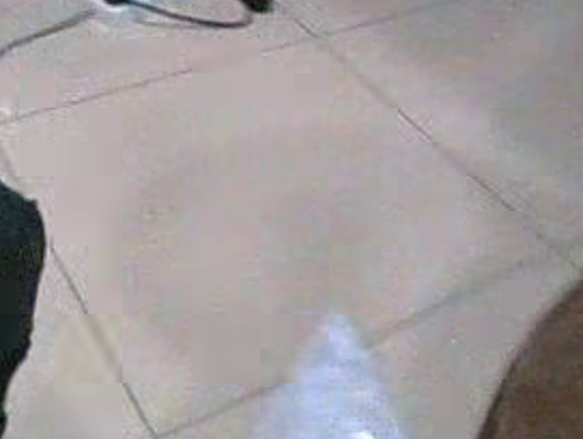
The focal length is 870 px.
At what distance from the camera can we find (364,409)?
517 mm

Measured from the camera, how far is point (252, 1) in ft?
4.87

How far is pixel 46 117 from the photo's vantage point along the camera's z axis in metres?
1.25

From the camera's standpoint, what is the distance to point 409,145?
124.7 centimetres

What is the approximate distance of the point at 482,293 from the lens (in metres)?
1.06

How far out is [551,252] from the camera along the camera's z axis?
1115 millimetres

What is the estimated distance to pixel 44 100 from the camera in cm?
127.3

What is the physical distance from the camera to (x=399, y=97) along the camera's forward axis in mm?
1325

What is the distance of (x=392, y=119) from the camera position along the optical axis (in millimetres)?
1290
